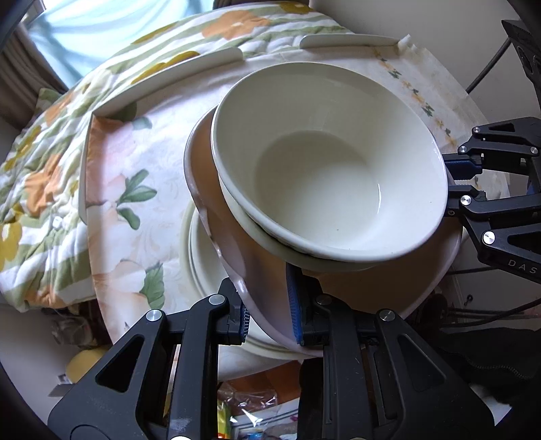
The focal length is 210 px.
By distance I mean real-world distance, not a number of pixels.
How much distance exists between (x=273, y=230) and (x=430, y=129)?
33.6 cm

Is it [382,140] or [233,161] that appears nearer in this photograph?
[233,161]

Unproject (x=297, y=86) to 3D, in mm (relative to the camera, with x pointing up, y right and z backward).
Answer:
(71, 15, -108)

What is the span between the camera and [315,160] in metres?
0.124

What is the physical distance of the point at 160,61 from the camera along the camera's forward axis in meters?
0.541

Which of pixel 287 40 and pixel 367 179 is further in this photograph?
pixel 287 40

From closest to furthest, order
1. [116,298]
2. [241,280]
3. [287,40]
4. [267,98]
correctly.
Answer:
[241,280]
[267,98]
[116,298]
[287,40]

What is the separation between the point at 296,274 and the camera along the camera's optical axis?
9.2 cm

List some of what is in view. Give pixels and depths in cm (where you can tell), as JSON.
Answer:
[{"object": "waiting plates", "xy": [203, 257], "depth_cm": 14.5}, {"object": "pink plate", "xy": [355, 291]}]

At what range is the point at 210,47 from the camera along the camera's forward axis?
0.563 meters

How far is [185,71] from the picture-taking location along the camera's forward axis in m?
0.248

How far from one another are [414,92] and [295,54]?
0.738 feet

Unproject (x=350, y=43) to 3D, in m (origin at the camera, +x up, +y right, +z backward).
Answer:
(0.315, 0.152, -0.287)

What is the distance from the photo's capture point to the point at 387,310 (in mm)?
66

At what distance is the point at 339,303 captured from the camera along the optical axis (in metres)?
0.076

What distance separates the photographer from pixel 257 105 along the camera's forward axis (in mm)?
101

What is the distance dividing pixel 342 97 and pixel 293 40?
2.368 feet
